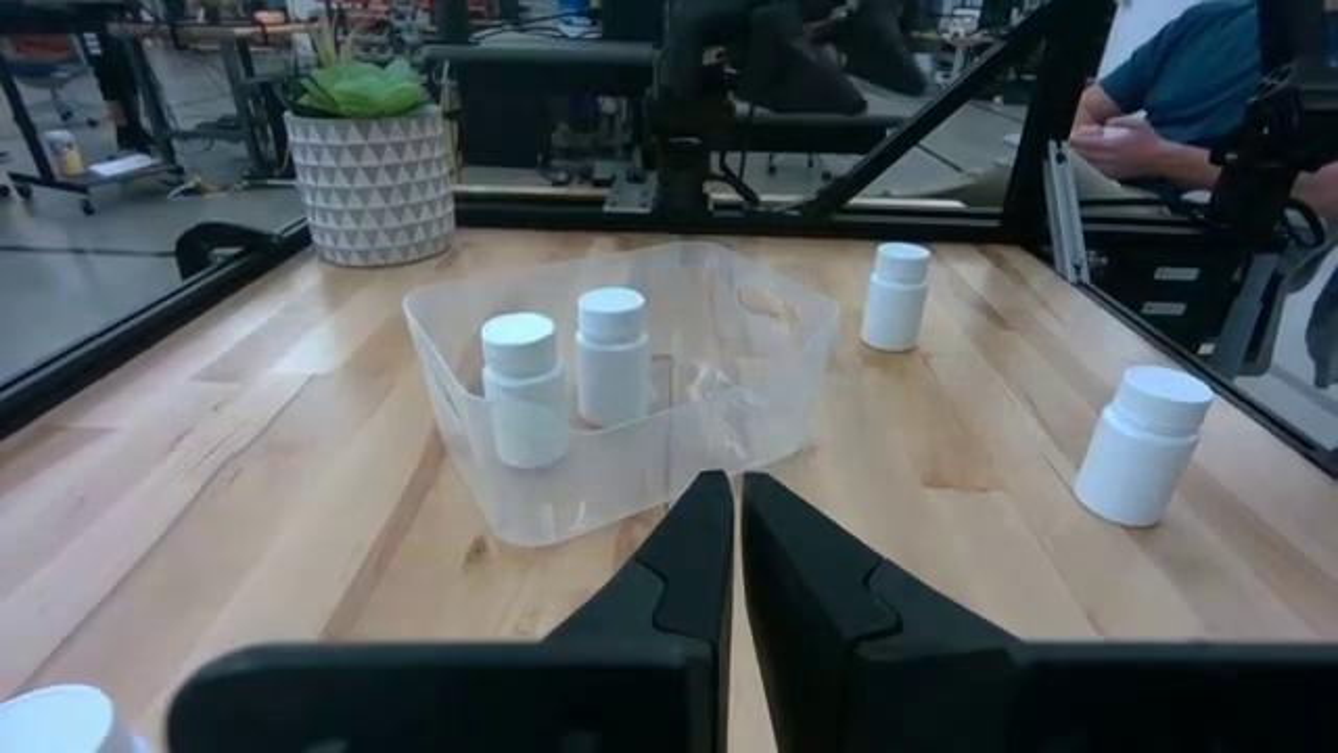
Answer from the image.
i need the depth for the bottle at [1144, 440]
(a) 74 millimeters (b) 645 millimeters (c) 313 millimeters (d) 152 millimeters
(c) 313 millimeters

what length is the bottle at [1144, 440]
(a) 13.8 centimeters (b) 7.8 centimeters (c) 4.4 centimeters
(b) 7.8 centimeters

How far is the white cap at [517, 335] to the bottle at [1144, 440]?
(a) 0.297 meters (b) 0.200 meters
(a) 0.297 meters

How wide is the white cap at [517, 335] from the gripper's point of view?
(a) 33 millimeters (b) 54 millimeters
(a) 33 millimeters

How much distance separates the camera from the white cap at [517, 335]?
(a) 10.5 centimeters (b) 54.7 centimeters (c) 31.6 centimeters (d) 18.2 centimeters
(c) 31.6 centimeters

